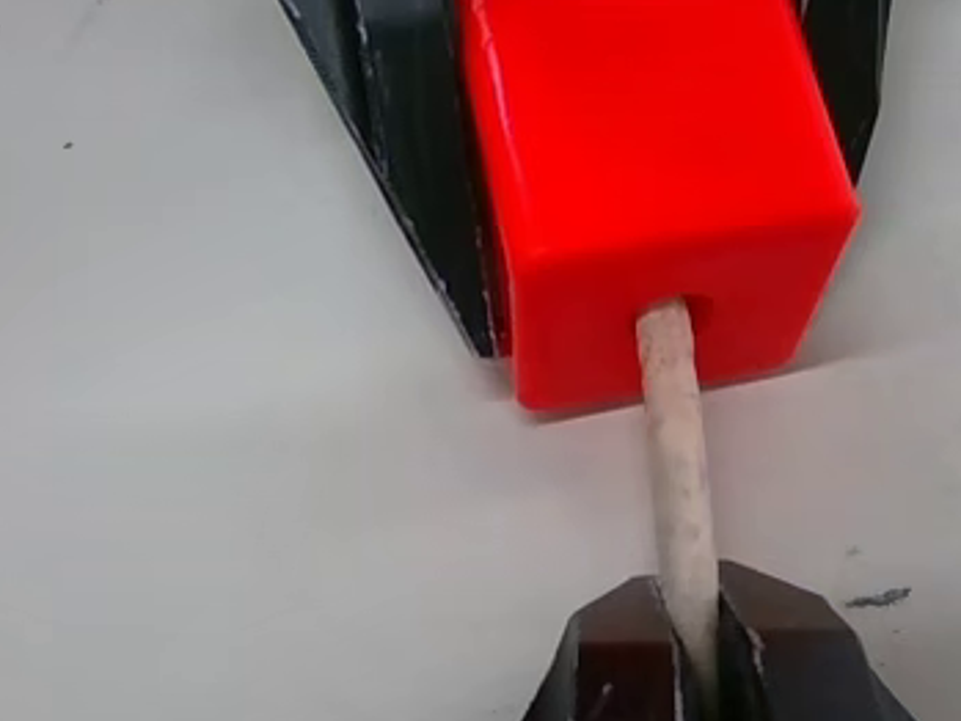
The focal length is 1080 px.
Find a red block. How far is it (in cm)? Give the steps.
Position in the image: (664, 163)
Opposite edges: (490, 194), (833, 139)
Apparent size = sqrt((833 - 490)**2 + (194 - 139)**2) = 347 px
Physical size ~ 2.9 cm
Depth = focal length * physical size / apparent size = 1080 * 2.9 / 347 = 9.0 cm
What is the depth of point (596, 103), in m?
0.089
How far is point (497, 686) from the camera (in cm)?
9.8
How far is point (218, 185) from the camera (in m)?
0.116
